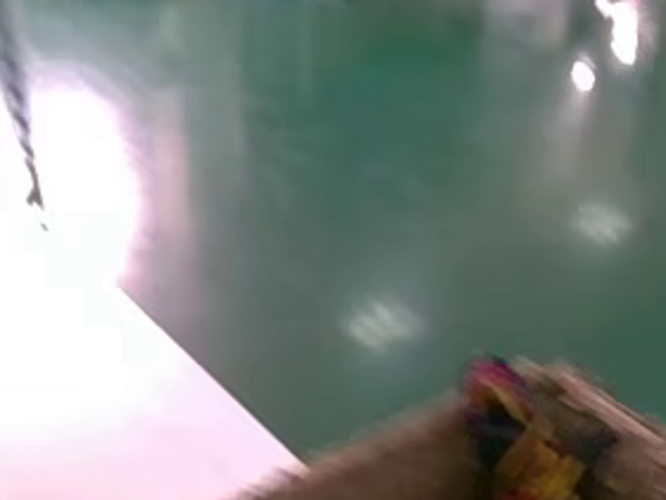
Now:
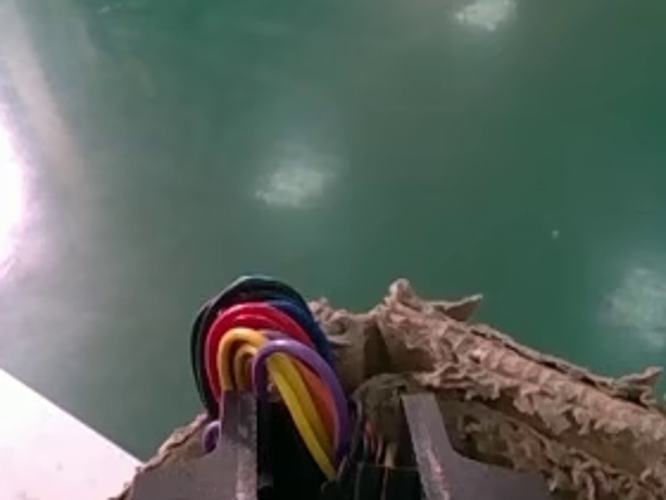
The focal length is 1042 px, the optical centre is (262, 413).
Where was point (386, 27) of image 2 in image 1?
[511, 215]
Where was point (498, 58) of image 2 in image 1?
[603, 267]
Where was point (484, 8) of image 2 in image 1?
[602, 222]
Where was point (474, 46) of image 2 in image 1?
[584, 252]
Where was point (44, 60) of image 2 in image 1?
[213, 156]
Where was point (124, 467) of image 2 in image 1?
[285, 458]
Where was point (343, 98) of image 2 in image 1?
[460, 262]
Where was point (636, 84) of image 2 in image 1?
out of view
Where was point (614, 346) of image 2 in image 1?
out of view
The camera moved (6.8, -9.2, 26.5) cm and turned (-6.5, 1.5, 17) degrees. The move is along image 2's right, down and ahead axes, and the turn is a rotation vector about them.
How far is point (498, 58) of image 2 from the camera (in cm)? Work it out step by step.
Match in image 1: (603, 267)
Lens distortion: small
Corrected for the turn = (603, 267) rotated by (6.5, -1.5, -17) degrees = (506, 55)
Parallax in x = 506 - 498 = 8 px, too small to triangulate
Depth ≈ 197.8 cm
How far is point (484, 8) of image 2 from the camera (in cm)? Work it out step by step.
Match in image 1: (602, 222)
Lens distortion: small
Corrected for the turn = (602, 222) rotated by (6.5, -1.5, -17) degrees = (493, 10)
Parallax in x = 493 - 484 = 9 px, too small to triangulate
Depth ≈ 210.3 cm
